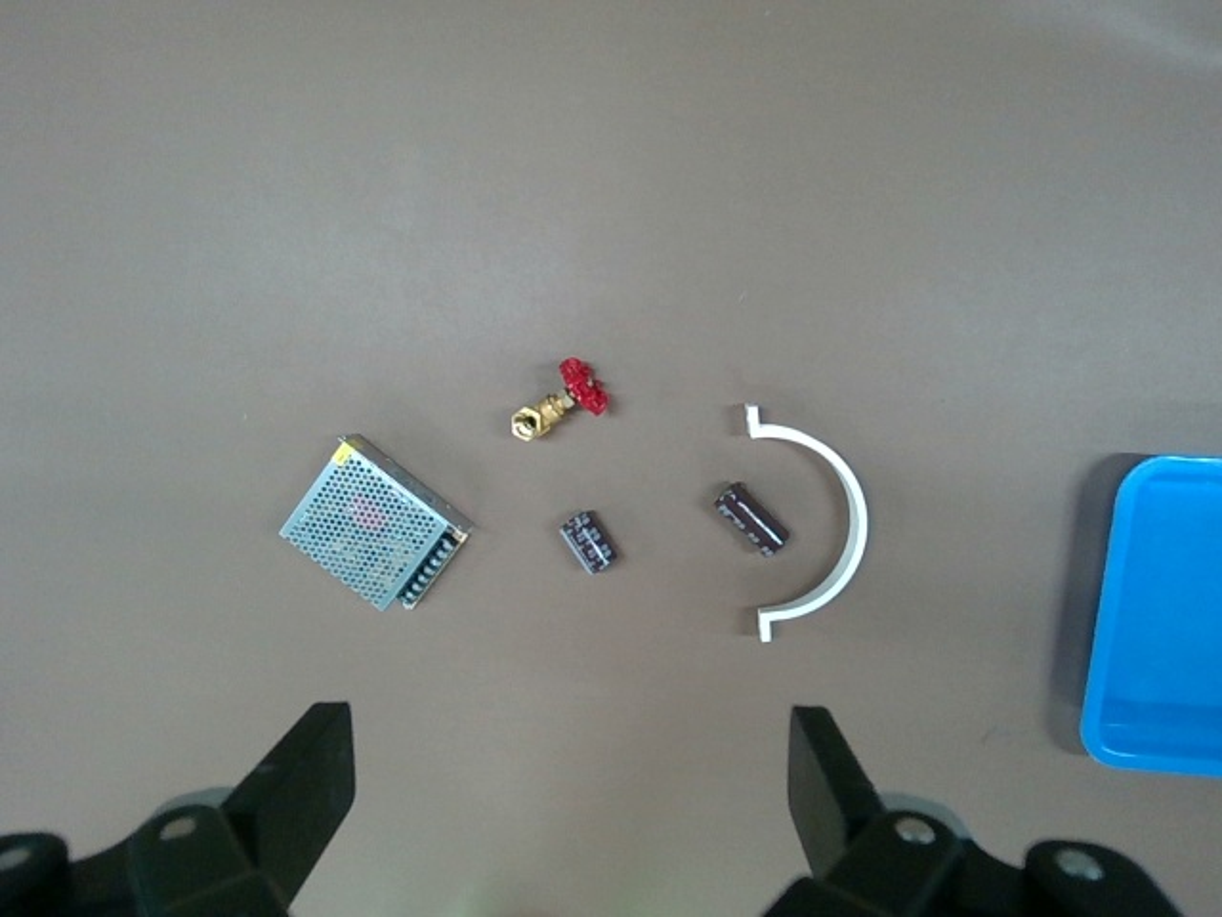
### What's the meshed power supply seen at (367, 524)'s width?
about 0.126 m

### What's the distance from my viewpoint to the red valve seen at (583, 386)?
about 0.575 m

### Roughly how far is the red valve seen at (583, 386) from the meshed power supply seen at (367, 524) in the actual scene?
about 0.214 m

